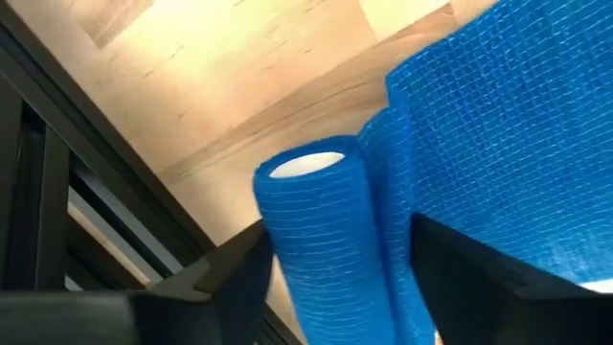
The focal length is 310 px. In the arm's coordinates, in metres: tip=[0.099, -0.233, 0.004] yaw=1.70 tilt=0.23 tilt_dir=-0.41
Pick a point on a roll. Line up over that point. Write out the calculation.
Roll: pixel (316, 230)
Going straight down, the gripper lands at: (337, 229)
Offset right in the picture ≈ -0.005 m
Offset up in the picture ≈ 0.017 m
Picture right, in the arm's axes = (cos(yaw), sin(yaw)) = (cos(1.70), sin(1.70)) = (-0.129, 0.992)
Picture up, in the arm's axes = (-sin(yaw), cos(yaw)) = (-0.992, -0.129)
Move = offset right × picture right + offset up × picture up = -0.005 × (-0.129, 0.992) + 0.017 × (-0.992, -0.129) = (-0.016, -0.007) m
New position = tip + move = (0.099, -0.233) + (-0.016, -0.007) = (0.083, -0.240) m
Distance to move = √((-0.016)² + (-0.007)²) = 0.017 m
Already lined up (within 0.02 m)? 0.017 < 0.02, so yes
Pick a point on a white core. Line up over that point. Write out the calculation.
White core: pixel (306, 165)
Going straight down, the gripper lands at: (337, 229)
Offset right in the picture ≈ -0.009 m
Offset up in the picture ≈ 0.031 m
Picture right, in the arm's axes = (cos(yaw), sin(yaw)) = (cos(1.70), sin(1.70)) = (-0.129, 0.992)
Picture up, in the arm's axes = (-sin(yaw), cos(yaw)) = (-0.992, -0.129)
Move = offset right × picture right + offset up × picture up = -0.009 × (-0.129, 0.992) + 0.031 × (-0.992, -0.129) = (-0.030, -0.013) m
New position = tip + move = (0.099, -0.233) + (-0.030, -0.013) = (0.069, -0.246) m
Distance to move = √((-0.030)² + (-0.013)²) = 0.033 m
Already lined up (within 0.02 m)? 0.033 ≥ 0.02, so no
